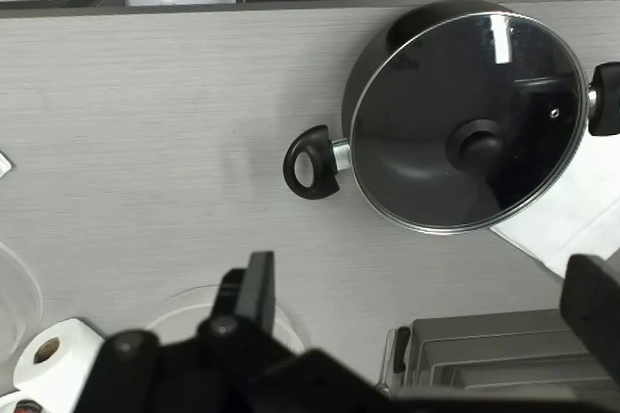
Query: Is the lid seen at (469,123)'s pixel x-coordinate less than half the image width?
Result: No.
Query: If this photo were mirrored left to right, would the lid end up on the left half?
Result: Yes.
